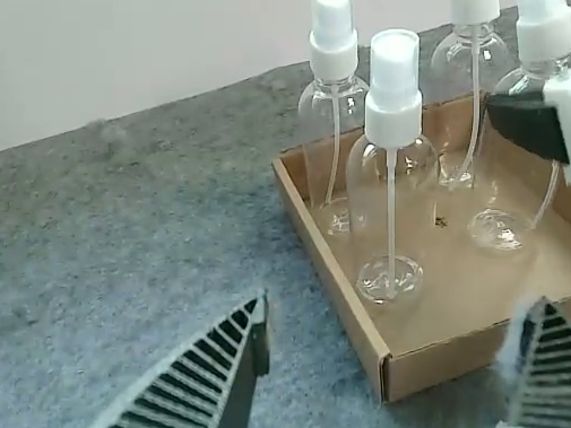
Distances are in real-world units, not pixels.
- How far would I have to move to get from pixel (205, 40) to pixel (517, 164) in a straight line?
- Around 26.3 cm, point to point.
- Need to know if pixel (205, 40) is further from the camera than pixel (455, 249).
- Yep
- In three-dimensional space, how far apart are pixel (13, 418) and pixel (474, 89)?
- It comes to 29.0 cm.
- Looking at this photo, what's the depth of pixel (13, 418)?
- That's 25.1 cm.
